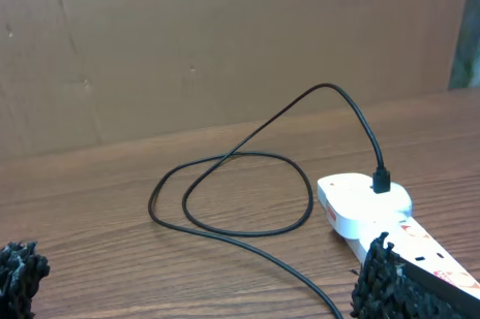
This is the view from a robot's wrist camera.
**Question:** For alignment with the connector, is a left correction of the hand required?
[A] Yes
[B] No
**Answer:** [B] No

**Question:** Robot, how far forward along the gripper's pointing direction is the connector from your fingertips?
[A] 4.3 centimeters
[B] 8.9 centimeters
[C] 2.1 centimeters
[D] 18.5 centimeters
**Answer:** [D] 18.5 centimeters

